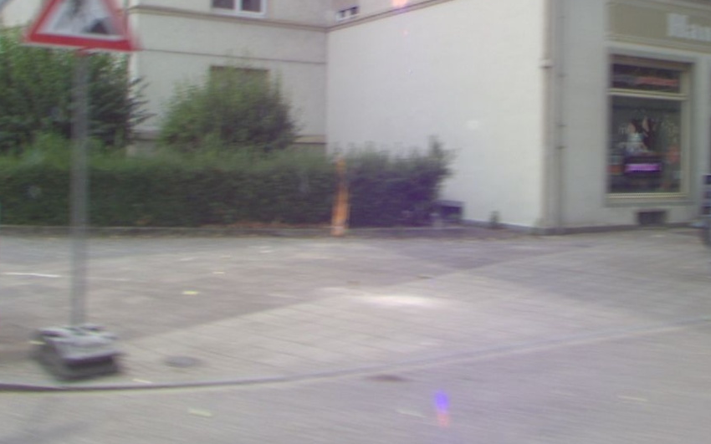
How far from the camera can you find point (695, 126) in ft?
56.6

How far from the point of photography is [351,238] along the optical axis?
1367 centimetres

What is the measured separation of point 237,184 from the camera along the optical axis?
46.1 feet

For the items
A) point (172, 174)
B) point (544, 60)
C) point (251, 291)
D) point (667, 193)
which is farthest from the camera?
point (667, 193)

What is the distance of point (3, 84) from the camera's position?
16.1m

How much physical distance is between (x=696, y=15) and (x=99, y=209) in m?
12.6

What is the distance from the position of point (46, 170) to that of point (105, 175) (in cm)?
104

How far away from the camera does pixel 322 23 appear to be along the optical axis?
22685mm

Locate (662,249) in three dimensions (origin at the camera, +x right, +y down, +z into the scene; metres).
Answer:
(5.13, 0.45, 13.51)

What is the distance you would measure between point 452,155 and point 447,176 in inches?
15.4

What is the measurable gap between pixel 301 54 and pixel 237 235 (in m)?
9.77

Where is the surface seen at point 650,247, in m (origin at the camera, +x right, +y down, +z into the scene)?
(5.07, 0.42, 13.86)

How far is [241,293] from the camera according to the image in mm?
8813

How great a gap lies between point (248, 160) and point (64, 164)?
307 cm

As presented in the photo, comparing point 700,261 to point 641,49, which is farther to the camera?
point 641,49

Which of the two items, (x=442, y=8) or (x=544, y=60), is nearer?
(x=544, y=60)

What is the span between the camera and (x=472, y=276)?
33.5 ft

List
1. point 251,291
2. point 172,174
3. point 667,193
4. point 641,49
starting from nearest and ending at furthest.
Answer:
point 251,291, point 172,174, point 641,49, point 667,193

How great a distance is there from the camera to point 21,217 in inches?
575

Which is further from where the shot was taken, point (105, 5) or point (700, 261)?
point (700, 261)

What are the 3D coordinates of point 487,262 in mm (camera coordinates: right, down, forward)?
(1821, 534, 11225)

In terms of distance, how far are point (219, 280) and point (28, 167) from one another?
634 centimetres

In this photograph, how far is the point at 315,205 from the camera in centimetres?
1412
